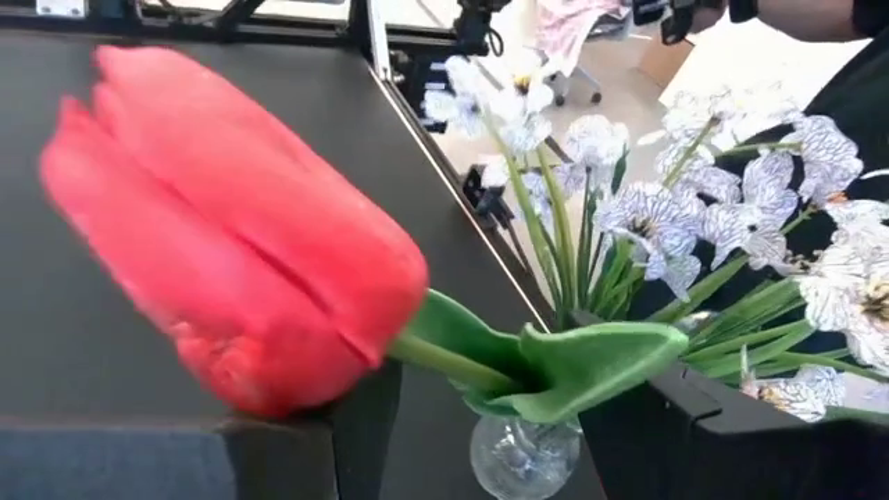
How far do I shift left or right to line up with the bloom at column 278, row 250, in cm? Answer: Left 3.2 centimetres.
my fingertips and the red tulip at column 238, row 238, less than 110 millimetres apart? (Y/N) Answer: Y.
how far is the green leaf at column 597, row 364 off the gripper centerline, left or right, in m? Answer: Right 0.016 metres.
